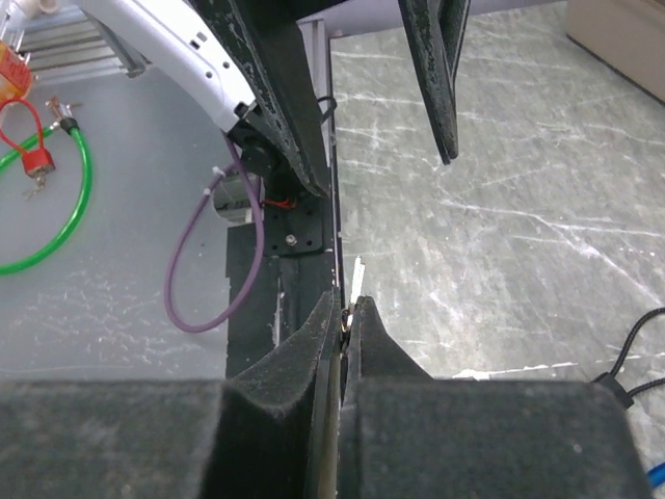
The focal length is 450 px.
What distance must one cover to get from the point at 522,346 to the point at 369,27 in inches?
20.09

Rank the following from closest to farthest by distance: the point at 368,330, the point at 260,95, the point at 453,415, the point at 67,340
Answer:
the point at 453,415 < the point at 368,330 < the point at 260,95 < the point at 67,340

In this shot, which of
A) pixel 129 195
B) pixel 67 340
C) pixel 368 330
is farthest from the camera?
pixel 129 195

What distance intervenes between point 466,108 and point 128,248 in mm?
456

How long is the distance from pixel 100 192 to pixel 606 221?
623mm

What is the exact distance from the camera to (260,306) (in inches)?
19.54

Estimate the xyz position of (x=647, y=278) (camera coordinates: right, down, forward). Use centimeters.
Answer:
(31.7, 2.9, 42.7)

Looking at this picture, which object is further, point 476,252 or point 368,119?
point 368,119

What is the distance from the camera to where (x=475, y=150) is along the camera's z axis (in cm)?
53.5

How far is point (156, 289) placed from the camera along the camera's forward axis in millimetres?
533

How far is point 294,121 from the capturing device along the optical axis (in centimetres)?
14.3

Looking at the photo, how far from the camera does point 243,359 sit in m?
0.474

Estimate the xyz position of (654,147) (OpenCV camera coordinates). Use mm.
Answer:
(371, -118, 489)

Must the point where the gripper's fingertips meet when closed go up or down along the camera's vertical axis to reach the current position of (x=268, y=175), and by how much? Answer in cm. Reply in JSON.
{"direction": "up", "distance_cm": 9.5}

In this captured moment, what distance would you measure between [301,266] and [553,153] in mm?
323

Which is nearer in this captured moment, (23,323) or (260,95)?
(260,95)

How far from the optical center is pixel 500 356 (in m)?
0.425

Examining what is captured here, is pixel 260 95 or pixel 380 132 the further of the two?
pixel 380 132

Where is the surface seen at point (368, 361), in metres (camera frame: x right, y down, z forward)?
(0.007, 0.022, 0.087)

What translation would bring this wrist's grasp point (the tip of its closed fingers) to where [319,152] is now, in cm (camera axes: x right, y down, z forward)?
(-1.0, -5.1, 0.7)

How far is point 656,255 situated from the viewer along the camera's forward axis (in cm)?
43.6

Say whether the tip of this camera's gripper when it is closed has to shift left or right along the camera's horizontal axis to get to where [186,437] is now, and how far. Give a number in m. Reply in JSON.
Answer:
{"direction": "left", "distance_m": 0.016}

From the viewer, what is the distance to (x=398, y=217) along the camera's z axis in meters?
0.516

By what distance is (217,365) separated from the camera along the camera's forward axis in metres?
0.477

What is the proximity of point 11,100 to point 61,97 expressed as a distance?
64mm

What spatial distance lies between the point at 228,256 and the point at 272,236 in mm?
57

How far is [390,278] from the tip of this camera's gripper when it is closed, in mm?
341
